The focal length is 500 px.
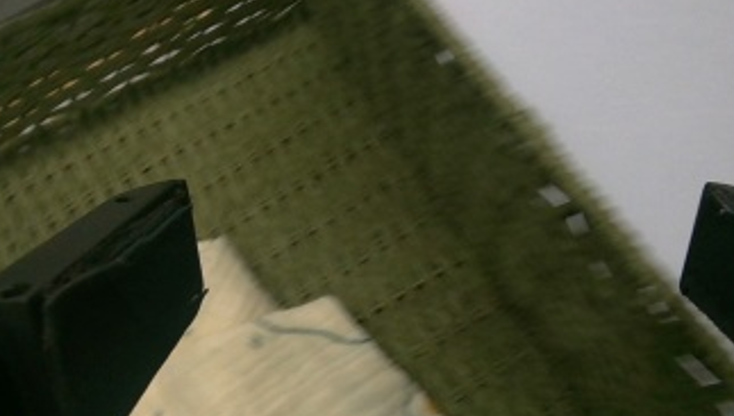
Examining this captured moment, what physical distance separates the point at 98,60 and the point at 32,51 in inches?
1.13

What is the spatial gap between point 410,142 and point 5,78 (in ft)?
0.670

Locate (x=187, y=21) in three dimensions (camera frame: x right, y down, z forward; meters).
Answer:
(-0.098, -0.102, 0.279)

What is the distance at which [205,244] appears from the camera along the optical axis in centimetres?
24.8

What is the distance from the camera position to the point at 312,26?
0.970 feet

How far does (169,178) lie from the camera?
0.888ft

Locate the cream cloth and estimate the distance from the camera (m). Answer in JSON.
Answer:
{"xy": [269, 403], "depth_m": 0.196}

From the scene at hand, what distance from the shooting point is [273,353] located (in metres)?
0.208

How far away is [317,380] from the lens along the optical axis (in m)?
0.198

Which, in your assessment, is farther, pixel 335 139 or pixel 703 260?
pixel 335 139

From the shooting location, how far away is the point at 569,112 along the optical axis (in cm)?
25.4

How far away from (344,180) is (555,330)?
0.415 feet

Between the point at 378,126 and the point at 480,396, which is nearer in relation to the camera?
the point at 480,396

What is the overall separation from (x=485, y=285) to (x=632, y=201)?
86 mm

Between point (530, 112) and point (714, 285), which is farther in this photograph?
point (530, 112)

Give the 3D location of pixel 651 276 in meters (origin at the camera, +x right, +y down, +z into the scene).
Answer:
(0.060, 0.014, 0.099)

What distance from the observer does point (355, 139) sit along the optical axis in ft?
0.859

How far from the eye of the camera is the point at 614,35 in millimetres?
268

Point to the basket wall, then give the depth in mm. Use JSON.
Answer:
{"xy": [496, 267], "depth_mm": 202}
